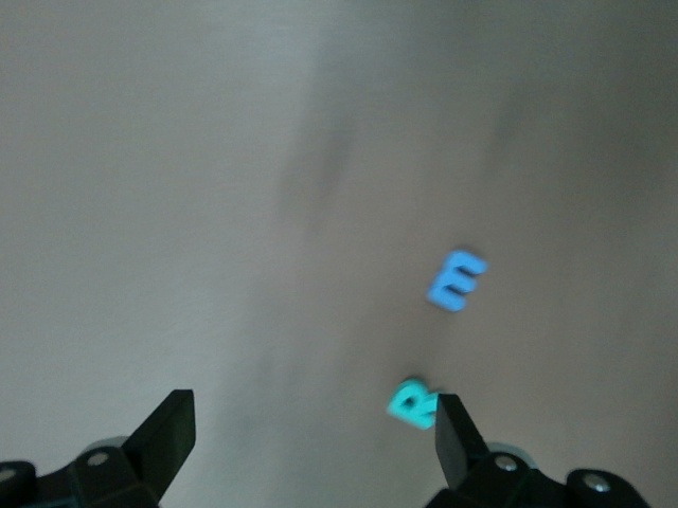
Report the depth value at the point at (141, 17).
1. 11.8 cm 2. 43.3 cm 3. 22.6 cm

3.

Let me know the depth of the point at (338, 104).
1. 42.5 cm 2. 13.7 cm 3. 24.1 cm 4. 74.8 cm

3.

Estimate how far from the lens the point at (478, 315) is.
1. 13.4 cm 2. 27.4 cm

2.

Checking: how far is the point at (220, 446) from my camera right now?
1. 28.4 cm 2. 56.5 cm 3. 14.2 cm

1.

